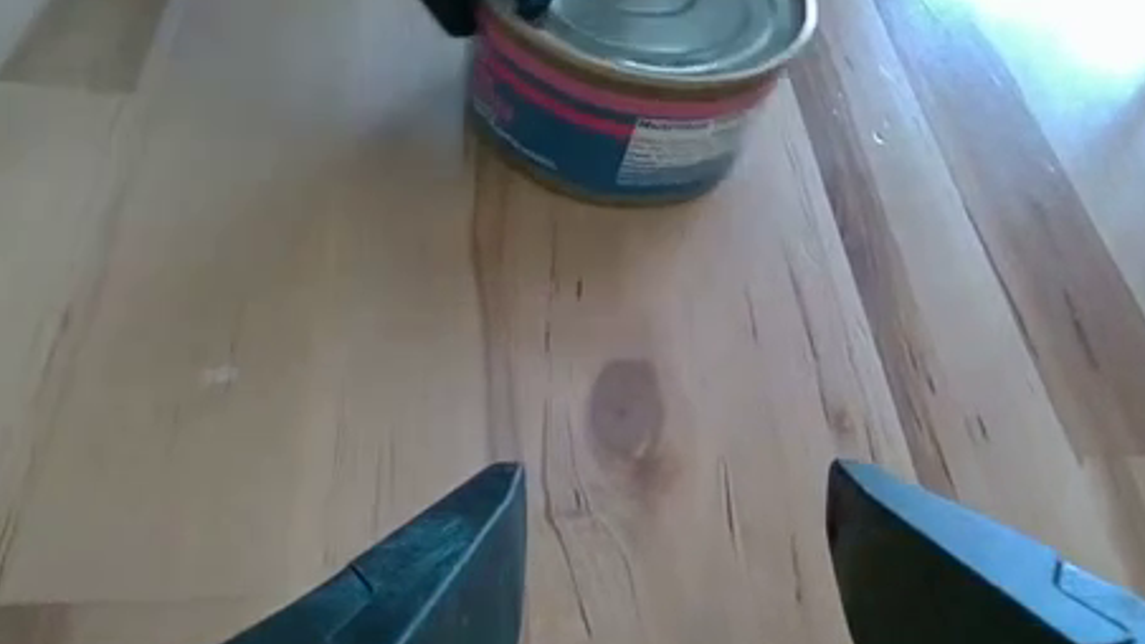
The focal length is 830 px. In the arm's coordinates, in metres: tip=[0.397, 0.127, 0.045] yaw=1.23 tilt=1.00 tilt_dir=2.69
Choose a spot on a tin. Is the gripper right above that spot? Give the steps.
Tin: pixel (634, 34)
Going straight down, the gripper lands at: (620, 623)
Gap right in the picture: about -0.003 m
Gap up in the picture: about 0.123 m
Picture right, in the arm's axes = (cos(yaw), sin(yaw)) = (cos(1.23), sin(1.23)) = (0.334, 0.942)
Picture up, in the arm's axes = (-sin(yaw), cos(yaw)) = (-0.942, 0.334)
Move = gap right * picture right + gap up * picture up = -0.003 * (0.334, 0.942) + 0.123 * (-0.942, 0.334) = (-0.117, 0.038) m
Goal = tip + move = (0.397, 0.127) + (-0.117, 0.038) = (0.280, 0.165) m
Length of the move = sqrt((-0.117)^2 + 0.038^2) = 0.123 m
Lined up (within 0.02 m)? 0.123 >= 0.02, so no
